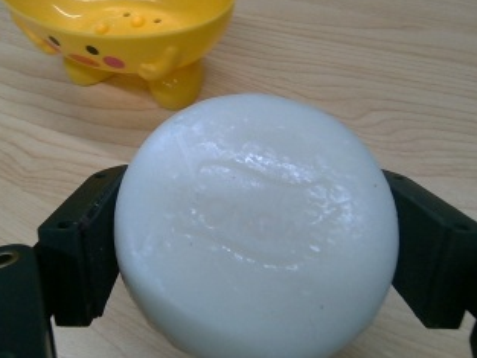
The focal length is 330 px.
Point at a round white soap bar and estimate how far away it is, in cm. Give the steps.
Pixel: (256, 218)
Endpoints: (115, 226), (396, 226)
Span in pixels = 396 - 115 = 281 px
Real span ≈ 6.2 cm
Depth = focal length · real span / span in pixels = 330 · 6.2 / 281 = 7.3 cm
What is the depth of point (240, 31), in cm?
21.2
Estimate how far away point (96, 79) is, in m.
0.200
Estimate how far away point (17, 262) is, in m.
0.062
